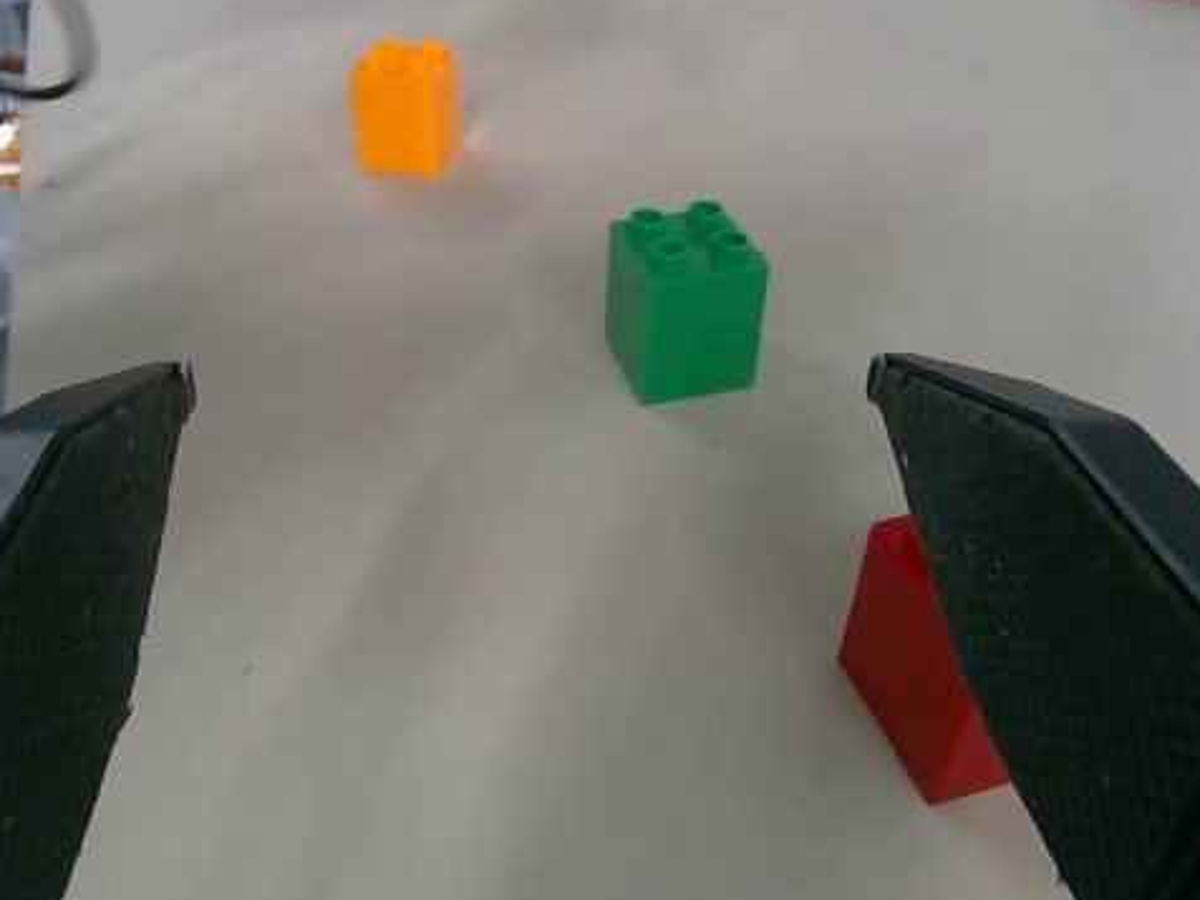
If this photo were rotated 90 degrees counterclockwise, would the orange cube @ (x=407, y=109) end up nearer the top or bottom?
Bottom.
To focus on the orange cube @ (x=407, y=109) instead of the green cube @ (x=686, y=301), should a photographer set the lens farther or nearer?
Farther.
To tow the orange cube @ (x=407, y=109) over to the green cube @ (x=686, y=301), which way should the robot drag it, right or left?
Right.
